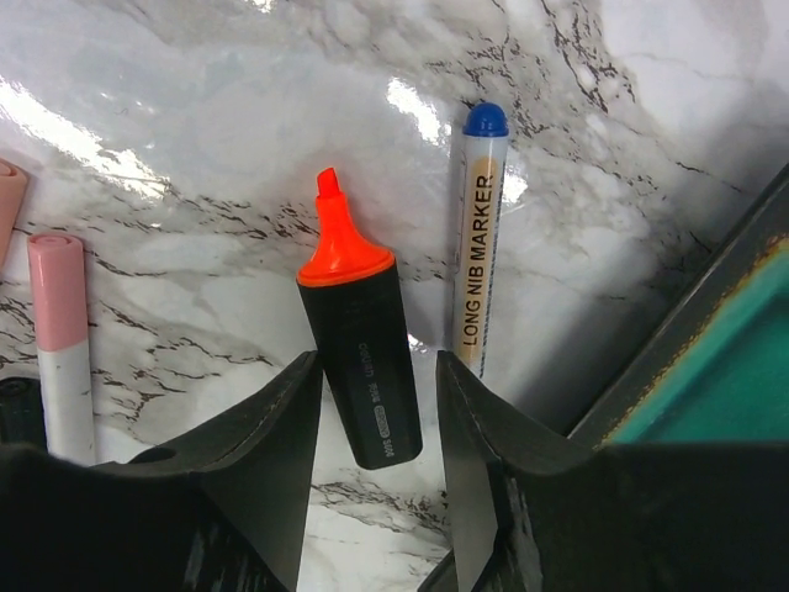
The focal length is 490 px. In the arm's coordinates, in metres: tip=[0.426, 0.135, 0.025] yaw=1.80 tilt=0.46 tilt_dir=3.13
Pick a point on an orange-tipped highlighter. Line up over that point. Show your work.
Orange-tipped highlighter: at (359, 371)
Where the gripper would land: (378, 362)
Offset right in the picture ≈ -0.007 m
Offset up in the picture ≈ 0.002 m
Picture right, in the arm's axes = (cos(yaw), sin(yaw)) = (cos(1.80), sin(1.80)) = (-0.227, 0.974)
Picture up, in the arm's axes = (-sin(yaw), cos(yaw)) = (-0.974, -0.227)
Move = offset right * picture right + offset up * picture up = -0.007 * (-0.227, 0.974) + 0.002 * (-0.974, -0.227) = (0.000, -0.007) m
New position = tip + move = (0.426, 0.135) + (0.000, -0.007) = (0.426, 0.128) m
Distance to move = sqrt(0.000^2 + (-0.007)^2) = 0.007 m
Lined up before moving (within 0.02 m)? 0.007 < 0.02, so yes
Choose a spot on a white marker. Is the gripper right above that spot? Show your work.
White marker: at (475, 284)
Where the gripper would land: (378, 362)
Offset right in the picture ≈ 0.028 m
Offset up in the picture ≈ 0.025 m
Picture right, in the arm's axes = (cos(yaw), sin(yaw)) = (cos(1.80), sin(1.80)) = (-0.227, 0.974)
Picture up, in the arm's axes = (-sin(yaw), cos(yaw)) = (-0.974, -0.227)
Move = offset right * picture right + offset up * picture up = 0.028 * (-0.227, 0.974) + 0.025 * (-0.974, -0.227) = (-0.031, 0.022) m
New position = tip + move = (0.426, 0.135) + (-0.031, 0.022) = (0.395, 0.157) m
Distance to move = sqrt((-0.031)^2 + 0.022^2) = 0.038 m
Lined up (within 0.02 m)? 0.038 >= 0.02, so no
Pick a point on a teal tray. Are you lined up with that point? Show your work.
Teal tray: at (727, 358)
Where the gripper would land: (378, 362)
Offset right in the picture ≈ 0.116 m
Offset up in the picture ≈ -0.005 m
Picture right, in the arm's axes = (cos(yaw), sin(yaw)) = (cos(1.80), sin(1.80)) = (-0.227, 0.974)
Picture up, in the arm's axes = (-sin(yaw), cos(yaw)) = (-0.974, -0.227)
Move = offset right * picture right + offset up * picture up = 0.116 * (-0.227, 0.974) + (-0.005) * (-0.974, -0.227) = (-0.021, 0.114) m
New position = tip + move = (0.426, 0.135) + (-0.021, 0.114) = (0.405, 0.249) m
Distance to move = sqrt((-0.021)^2 + 0.114^2) = 0.116 m
Lined up (within 0.02 m)? 0.116 >= 0.02, so no
